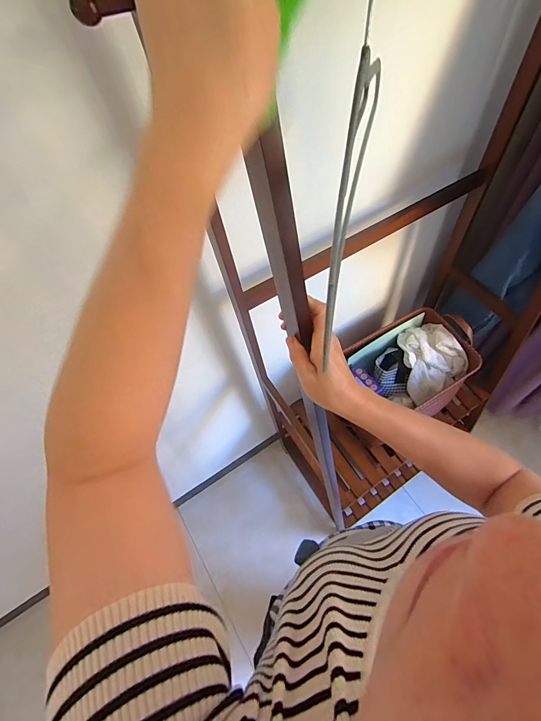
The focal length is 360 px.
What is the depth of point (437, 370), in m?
1.054
